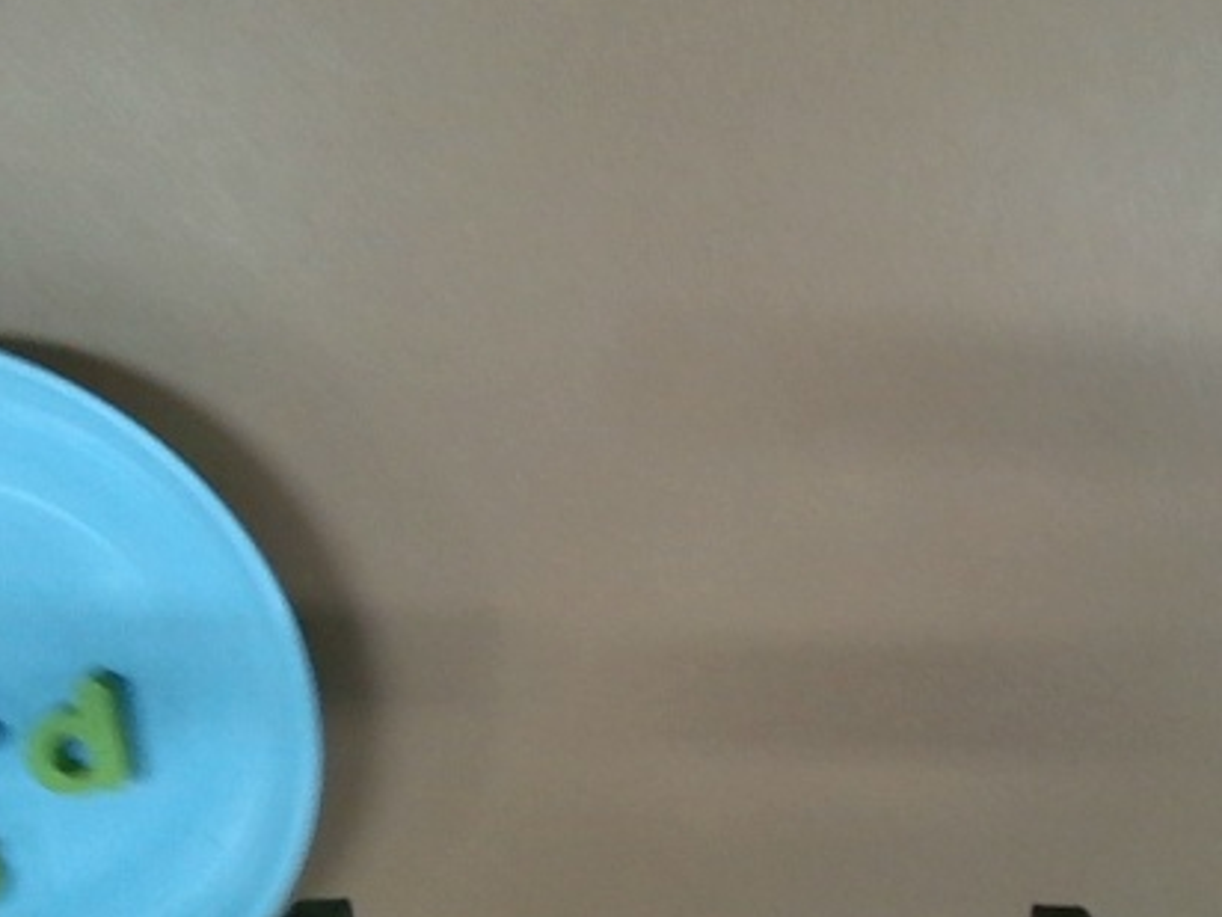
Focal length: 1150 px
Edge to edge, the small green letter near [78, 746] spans 2.5 cm.
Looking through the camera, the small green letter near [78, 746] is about 30.8 cm away.
